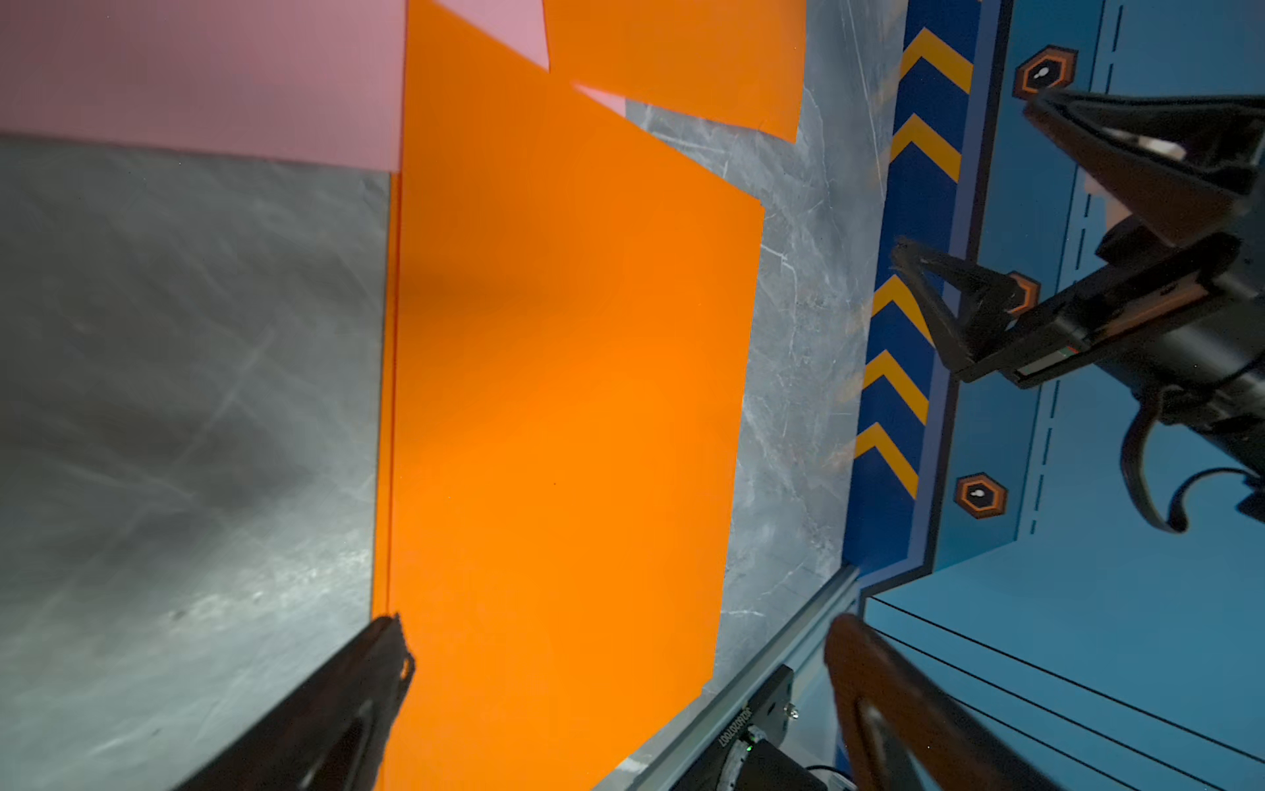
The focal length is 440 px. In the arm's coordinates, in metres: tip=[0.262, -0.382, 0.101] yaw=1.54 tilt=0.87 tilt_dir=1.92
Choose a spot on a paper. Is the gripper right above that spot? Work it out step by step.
Paper: at (248, 78)
Spot straight below the gripper: (436, 514)
Gap right in the picture: about -0.037 m
Gap up in the picture: about 0.116 m
Picture right, in the arm's axes = (cos(yaw), sin(yaw)) = (cos(1.54), sin(1.54)) = (0.031, 1.000)
Picture up, in the arm's axes = (-sin(yaw), cos(yaw)) = (-1.000, 0.031)
Move = gap right * picture right + gap up * picture up = -0.037 * (0.031, 1.000) + 0.116 * (-1.000, 0.031) = (-0.117, -0.033) m
Goal = tip + move = (0.262, -0.382) + (-0.117, -0.033) = (0.145, -0.415) m
Length of the move = sqrt((-0.117)^2 + (-0.033)^2) = 0.122 m
Lined up (within 0.02 m)? 0.122 >= 0.02, so no
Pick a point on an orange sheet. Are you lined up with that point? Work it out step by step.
Orange sheet: at (573, 284)
Spot straight below the gripper: (436, 514)
Gap right in the picture: about 0.061 m
Gap up in the picture: about 0.074 m
Picture right, in the arm's axes = (cos(yaw), sin(yaw)) = (cos(1.54), sin(1.54)) = (0.031, 1.000)
Picture up, in the arm's axes = (-sin(yaw), cos(yaw)) = (-1.000, 0.031)
Move = gap right * picture right + gap up * picture up = 0.061 * (0.031, 1.000) + 0.074 * (-1.000, 0.031) = (-0.072, 0.063) m
Goal = tip + move = (0.262, -0.382) + (-0.072, 0.063) = (0.190, -0.319) m
Length of the move = sqrt((-0.072)^2 + 0.063^2) = 0.096 m
Lined up (within 0.02 m)? 0.096 >= 0.02, so no
